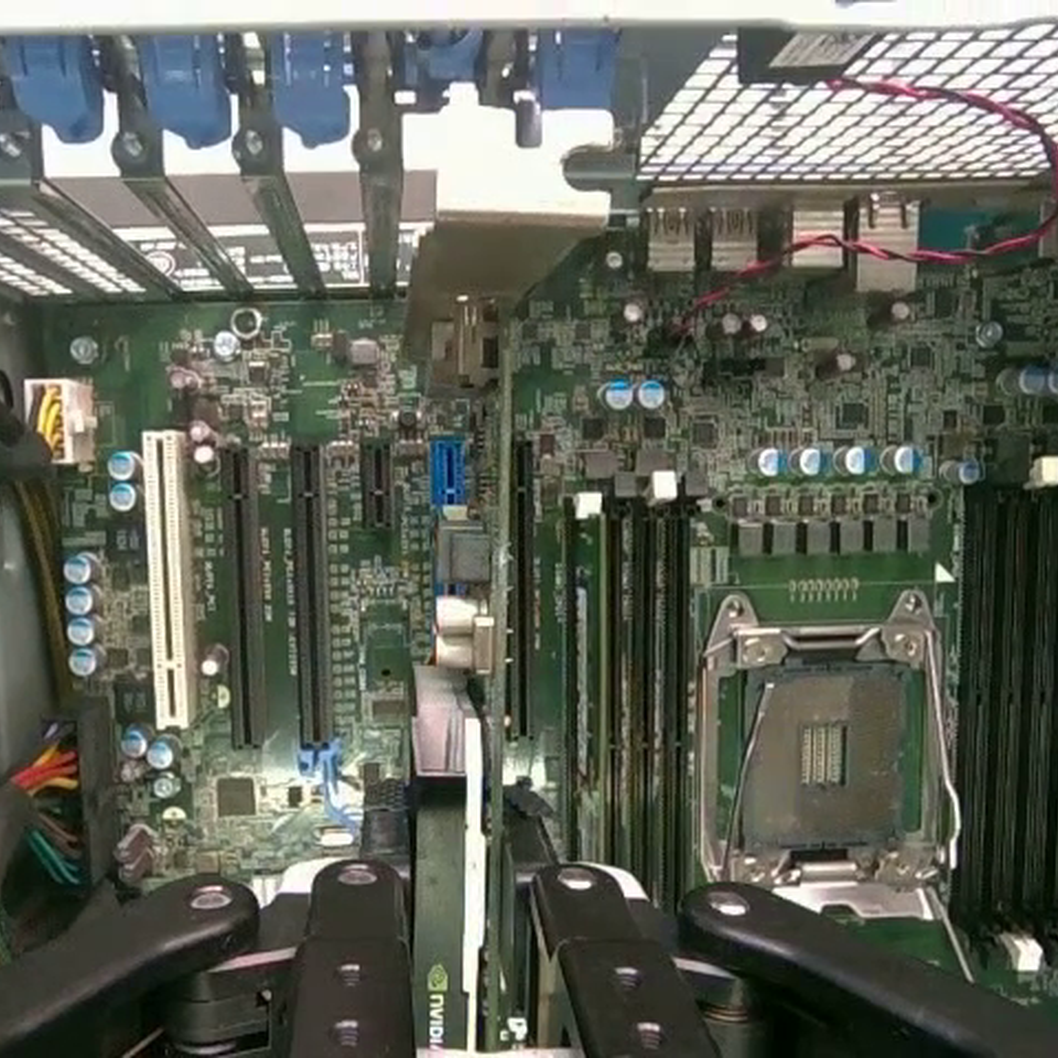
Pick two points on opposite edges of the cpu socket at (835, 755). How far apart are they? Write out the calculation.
Real size ~ 7.9 cm
Opposite edges: (697, 757), (944, 754)
Apparent size = sqrt((944 - 697)**2 + (757 - 754)**2) = 247 px
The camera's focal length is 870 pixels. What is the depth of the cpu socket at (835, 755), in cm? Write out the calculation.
Depth = focal length * real size / apparent size = 870 * 7.9 / 247 = 27.8 cm
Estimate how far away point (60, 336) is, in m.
0.254
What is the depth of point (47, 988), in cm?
8.1
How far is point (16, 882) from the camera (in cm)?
21.3
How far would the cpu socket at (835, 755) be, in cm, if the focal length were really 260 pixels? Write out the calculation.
Depth = focal length * real size / apparent size = 260 * 7.9 / 247 = 8.3 cm
